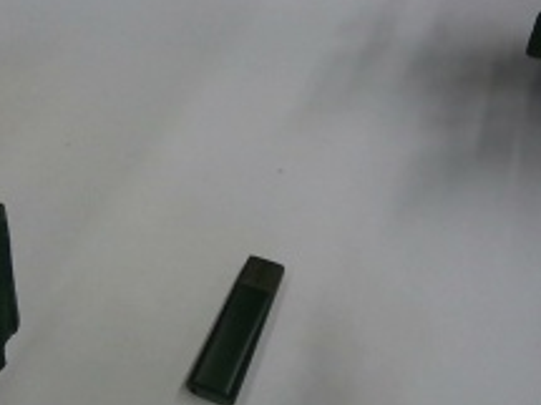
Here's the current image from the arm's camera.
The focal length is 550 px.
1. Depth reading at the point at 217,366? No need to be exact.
About 192 mm.
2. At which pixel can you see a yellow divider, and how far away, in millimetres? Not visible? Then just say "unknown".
unknown
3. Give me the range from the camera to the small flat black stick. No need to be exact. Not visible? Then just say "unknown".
About 203 mm.
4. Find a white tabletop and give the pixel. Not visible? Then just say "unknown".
227,94
